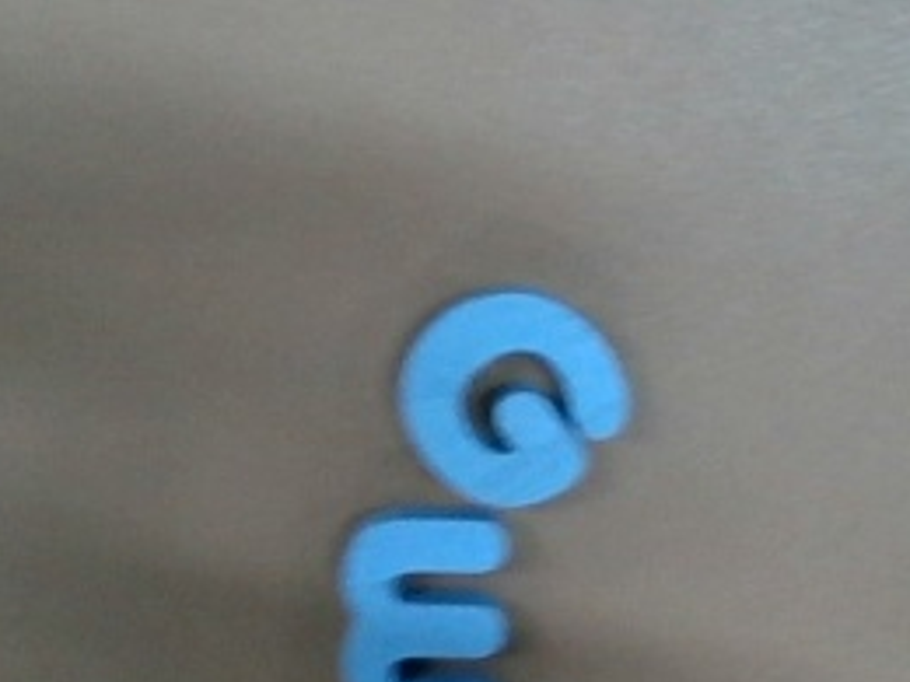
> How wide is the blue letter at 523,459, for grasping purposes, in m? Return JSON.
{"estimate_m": 0.032}
